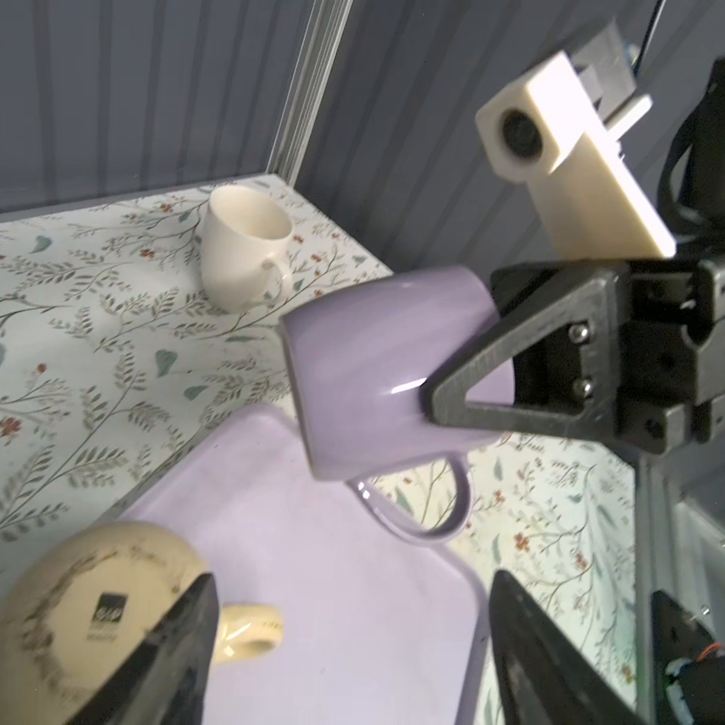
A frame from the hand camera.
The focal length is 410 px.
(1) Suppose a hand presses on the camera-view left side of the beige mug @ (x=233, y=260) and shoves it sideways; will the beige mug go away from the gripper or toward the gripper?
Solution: Toward the gripper
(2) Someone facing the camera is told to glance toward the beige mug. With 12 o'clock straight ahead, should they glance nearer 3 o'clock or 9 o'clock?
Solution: 3 o'clock
